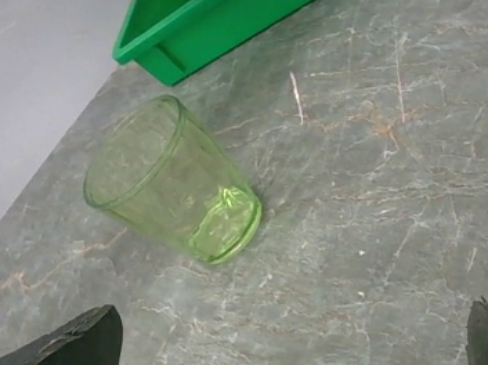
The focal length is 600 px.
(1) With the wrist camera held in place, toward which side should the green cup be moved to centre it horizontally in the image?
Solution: right
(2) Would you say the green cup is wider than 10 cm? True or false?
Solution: false
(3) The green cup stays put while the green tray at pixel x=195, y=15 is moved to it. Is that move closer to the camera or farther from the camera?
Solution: closer
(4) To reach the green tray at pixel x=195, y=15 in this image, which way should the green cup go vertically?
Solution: up
